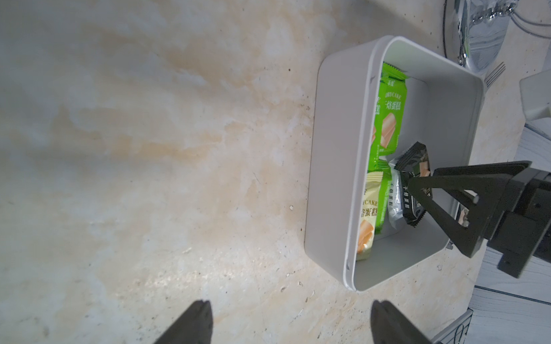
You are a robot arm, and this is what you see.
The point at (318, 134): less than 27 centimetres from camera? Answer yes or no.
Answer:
Yes.
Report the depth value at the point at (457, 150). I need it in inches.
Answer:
Roughly 9.6 inches from the viewpoint.
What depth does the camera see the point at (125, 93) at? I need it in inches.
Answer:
Estimated at 4.9 inches.
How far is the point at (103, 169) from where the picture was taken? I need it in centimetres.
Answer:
Roughly 12.5 centimetres.
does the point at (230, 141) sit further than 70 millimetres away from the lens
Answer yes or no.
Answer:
Yes.
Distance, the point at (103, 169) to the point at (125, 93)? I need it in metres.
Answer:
The distance is about 0.040 metres.
